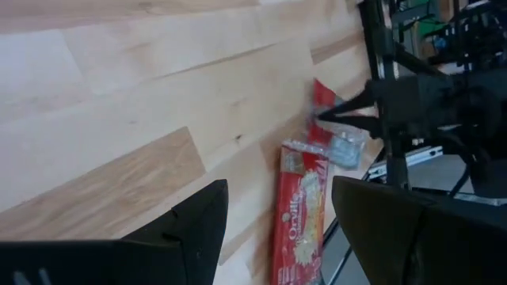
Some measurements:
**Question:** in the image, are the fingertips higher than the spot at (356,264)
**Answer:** Yes.

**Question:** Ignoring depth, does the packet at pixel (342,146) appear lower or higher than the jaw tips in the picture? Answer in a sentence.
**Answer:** The packet at pixel (342,146) is higher in the picture.

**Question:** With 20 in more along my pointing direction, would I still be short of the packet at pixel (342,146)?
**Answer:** no

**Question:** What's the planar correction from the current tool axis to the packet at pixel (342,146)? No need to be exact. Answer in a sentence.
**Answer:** Move the gripper 5 in right and 3 in down.

